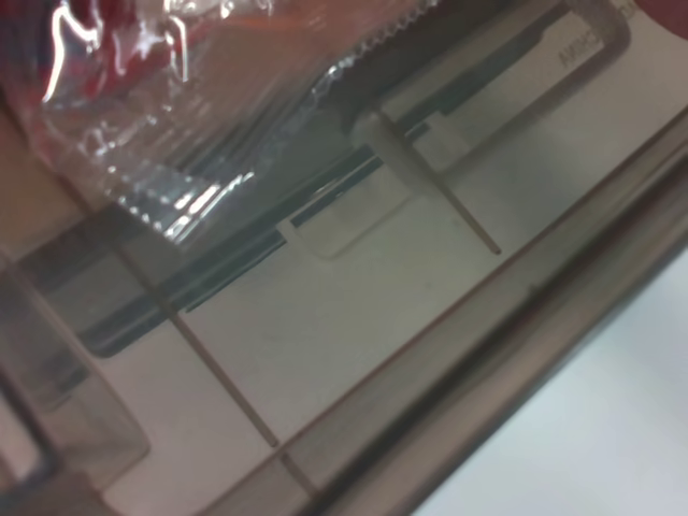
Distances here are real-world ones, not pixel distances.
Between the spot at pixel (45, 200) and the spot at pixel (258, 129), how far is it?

6.2 cm

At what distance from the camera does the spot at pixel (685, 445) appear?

14.6 cm

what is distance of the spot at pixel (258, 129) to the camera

9.1 cm

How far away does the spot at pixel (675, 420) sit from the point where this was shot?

14.7 cm

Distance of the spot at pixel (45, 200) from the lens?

13.1 cm

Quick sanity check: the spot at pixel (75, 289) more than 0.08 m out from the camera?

yes

